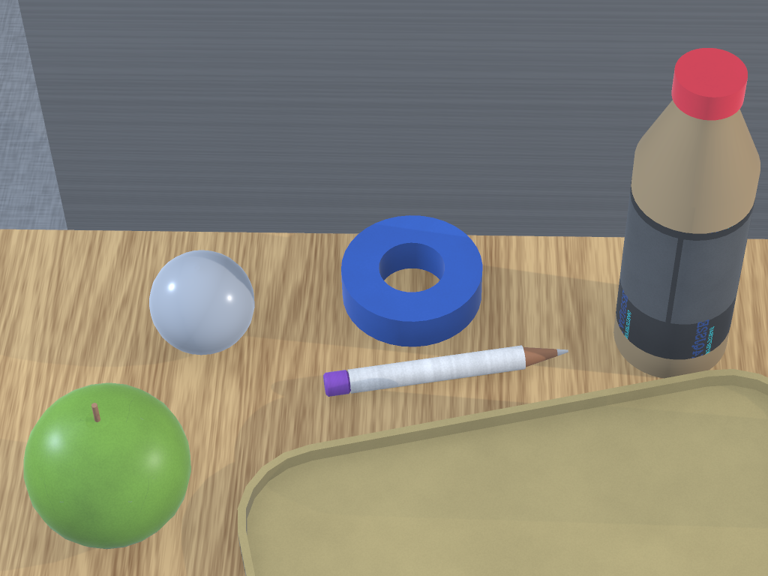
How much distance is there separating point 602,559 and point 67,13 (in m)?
0.608

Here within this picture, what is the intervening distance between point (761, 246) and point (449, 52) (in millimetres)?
379

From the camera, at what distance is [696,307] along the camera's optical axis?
84.0 centimetres

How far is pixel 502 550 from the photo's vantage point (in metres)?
0.816

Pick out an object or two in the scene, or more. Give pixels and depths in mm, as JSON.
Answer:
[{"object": "ball", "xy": [202, 302], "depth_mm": 858}, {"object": "marker", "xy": [435, 369], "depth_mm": 873}]

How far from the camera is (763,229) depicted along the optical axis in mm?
1378

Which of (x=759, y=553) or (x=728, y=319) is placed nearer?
(x=759, y=553)

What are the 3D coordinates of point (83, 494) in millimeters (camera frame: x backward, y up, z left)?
(-777, -86, 125)

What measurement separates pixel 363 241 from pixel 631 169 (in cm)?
46.4

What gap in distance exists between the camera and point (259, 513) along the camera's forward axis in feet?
2.725

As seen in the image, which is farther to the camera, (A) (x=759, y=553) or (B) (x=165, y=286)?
(B) (x=165, y=286)

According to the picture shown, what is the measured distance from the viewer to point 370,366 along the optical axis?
87.5cm

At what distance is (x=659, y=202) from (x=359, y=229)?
24.04 inches

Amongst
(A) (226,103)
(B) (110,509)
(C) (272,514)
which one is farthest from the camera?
(A) (226,103)

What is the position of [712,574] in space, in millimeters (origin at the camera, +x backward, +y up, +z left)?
(-806, -124, -142)

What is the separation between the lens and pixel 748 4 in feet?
3.987

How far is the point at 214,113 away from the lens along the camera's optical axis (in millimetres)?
1307

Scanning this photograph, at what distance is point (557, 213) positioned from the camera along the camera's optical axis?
1.372 metres
